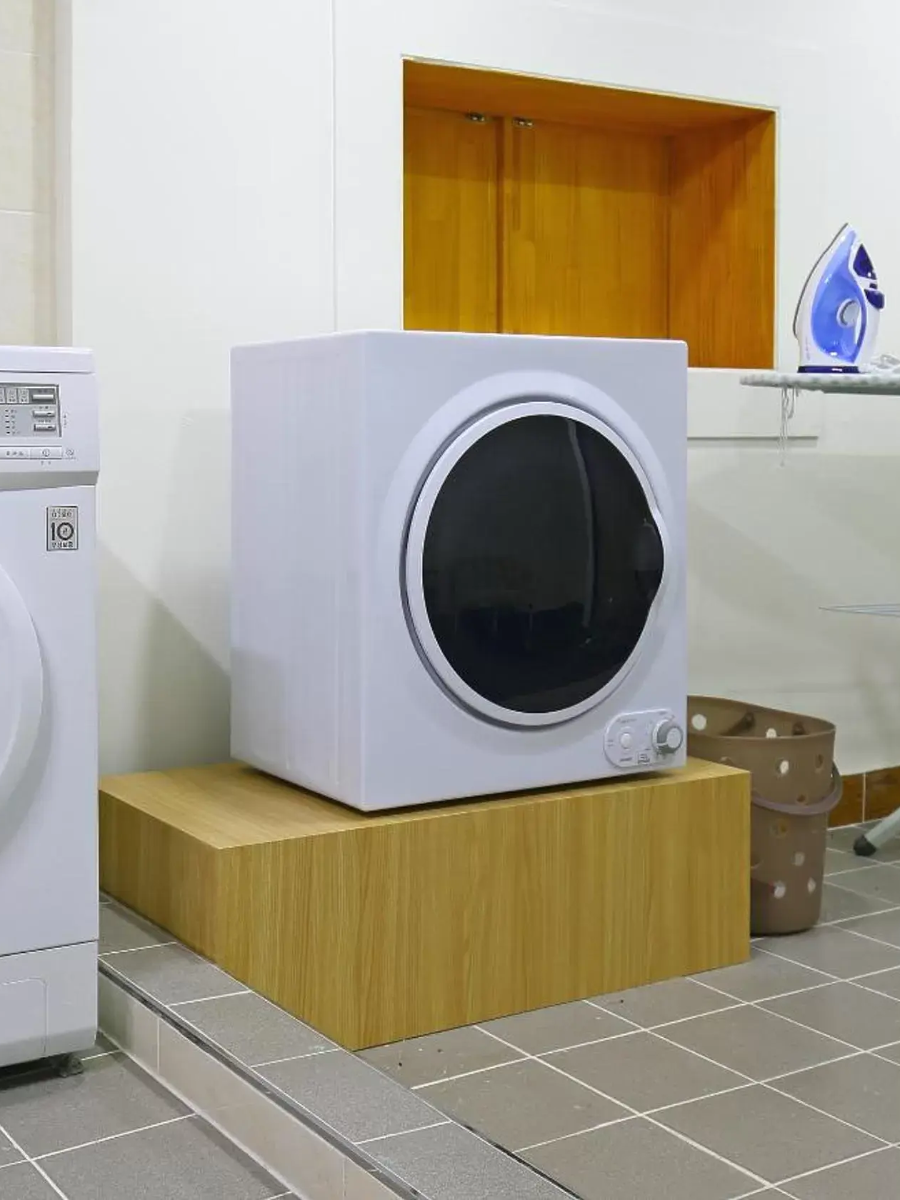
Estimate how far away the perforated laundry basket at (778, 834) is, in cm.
252.0
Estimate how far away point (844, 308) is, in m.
2.801
